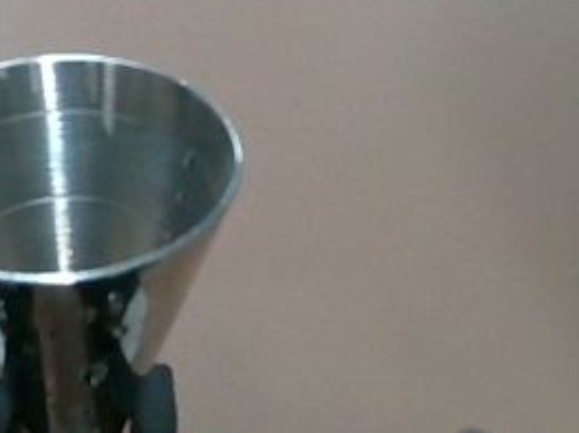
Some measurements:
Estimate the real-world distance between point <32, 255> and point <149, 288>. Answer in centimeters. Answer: 3.4 cm.
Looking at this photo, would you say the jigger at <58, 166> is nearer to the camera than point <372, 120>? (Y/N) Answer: Y.
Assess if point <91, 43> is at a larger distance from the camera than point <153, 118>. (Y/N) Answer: Y.
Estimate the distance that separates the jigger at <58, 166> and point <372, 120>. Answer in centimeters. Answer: 20.9 cm.
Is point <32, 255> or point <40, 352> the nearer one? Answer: Point <40, 352>.
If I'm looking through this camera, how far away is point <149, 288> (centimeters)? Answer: 10.9 cm.
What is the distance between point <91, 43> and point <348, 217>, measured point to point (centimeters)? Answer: 11.4 cm.
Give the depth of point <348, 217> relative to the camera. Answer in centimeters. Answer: 29.3 cm.
